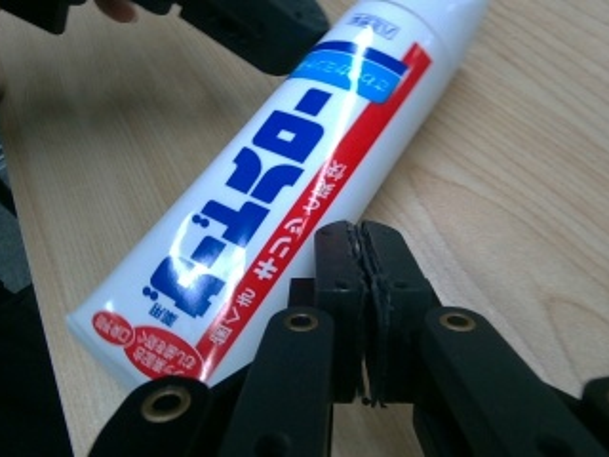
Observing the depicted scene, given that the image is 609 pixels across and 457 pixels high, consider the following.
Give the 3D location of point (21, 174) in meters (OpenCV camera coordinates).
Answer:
(-0.115, -0.022, 0.172)

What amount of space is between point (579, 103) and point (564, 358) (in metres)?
0.084

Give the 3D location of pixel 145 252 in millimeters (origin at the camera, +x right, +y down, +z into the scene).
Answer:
(-41, 6, 108)

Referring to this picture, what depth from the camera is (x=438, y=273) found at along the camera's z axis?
116 mm

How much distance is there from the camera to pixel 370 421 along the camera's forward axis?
10.3cm

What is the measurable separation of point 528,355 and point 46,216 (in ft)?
0.550

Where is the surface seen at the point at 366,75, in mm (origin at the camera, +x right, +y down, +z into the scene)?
(17, -41, 111)

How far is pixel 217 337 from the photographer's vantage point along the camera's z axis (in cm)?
9.5

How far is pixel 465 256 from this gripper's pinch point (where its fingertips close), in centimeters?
3.4

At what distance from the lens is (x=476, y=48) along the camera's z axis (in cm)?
15.1

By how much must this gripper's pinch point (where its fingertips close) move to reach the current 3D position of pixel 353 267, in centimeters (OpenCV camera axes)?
(-0.4, 0.1, -3.4)

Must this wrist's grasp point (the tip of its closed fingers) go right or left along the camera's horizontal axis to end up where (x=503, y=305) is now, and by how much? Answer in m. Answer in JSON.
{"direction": "right", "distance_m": 0.040}

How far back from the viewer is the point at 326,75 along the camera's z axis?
112 millimetres

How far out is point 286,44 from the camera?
4.94 inches

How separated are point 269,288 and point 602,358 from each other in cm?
8.3

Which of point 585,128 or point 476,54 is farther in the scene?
point 476,54

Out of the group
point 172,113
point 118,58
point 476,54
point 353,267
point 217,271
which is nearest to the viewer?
point 353,267

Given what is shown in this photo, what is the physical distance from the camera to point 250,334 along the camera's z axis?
0.091m

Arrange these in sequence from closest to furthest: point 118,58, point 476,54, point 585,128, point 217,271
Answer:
point 217,271
point 585,128
point 476,54
point 118,58

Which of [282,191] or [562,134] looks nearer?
[282,191]

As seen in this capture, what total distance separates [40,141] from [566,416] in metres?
0.203

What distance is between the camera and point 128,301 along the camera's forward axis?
4.10 inches

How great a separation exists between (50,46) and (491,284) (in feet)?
0.760

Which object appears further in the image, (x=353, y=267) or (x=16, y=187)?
(x=16, y=187)

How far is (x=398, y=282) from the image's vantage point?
72 mm

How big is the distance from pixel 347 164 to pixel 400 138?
20mm

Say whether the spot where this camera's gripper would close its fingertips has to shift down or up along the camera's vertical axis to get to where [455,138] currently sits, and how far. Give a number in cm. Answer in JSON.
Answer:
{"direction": "up", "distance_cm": 3.7}
